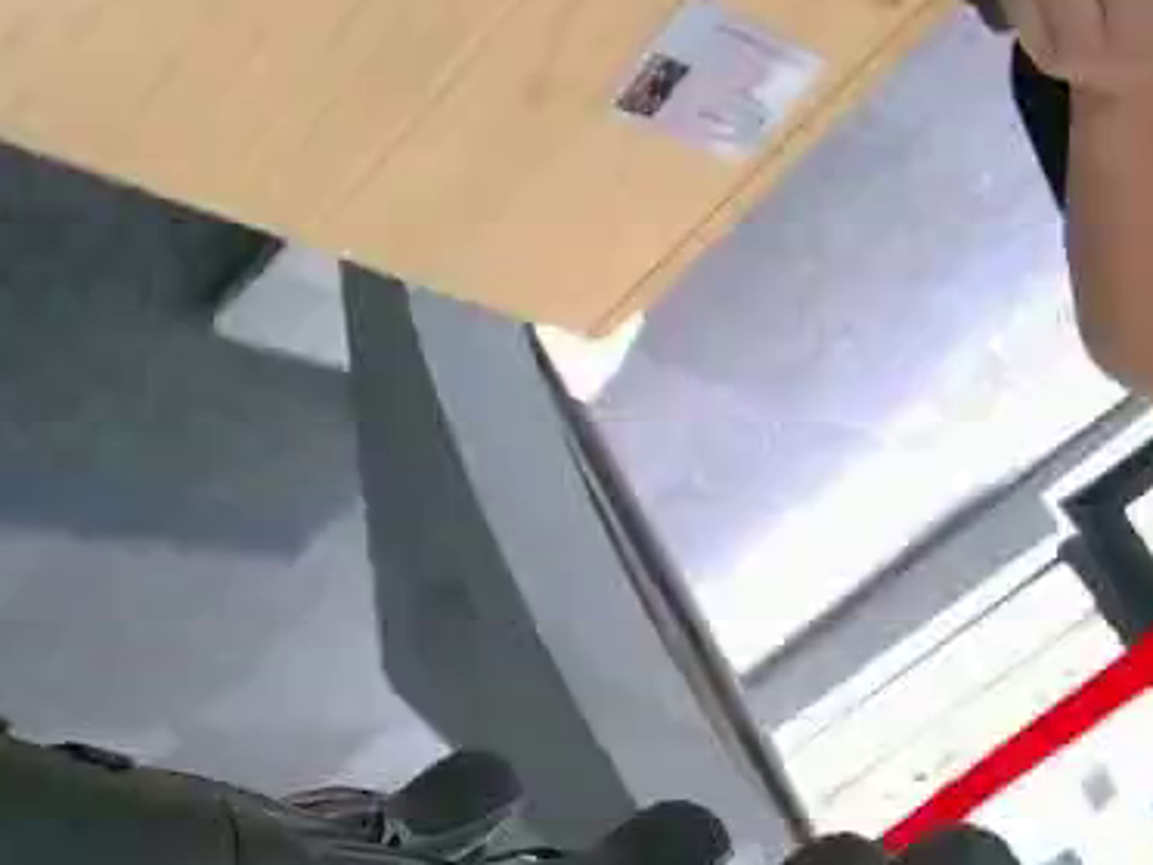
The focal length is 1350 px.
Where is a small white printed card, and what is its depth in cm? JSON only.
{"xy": [714, 79], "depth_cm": 50.9}
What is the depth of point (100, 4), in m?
0.37
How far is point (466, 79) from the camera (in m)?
0.46
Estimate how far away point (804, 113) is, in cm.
54.9
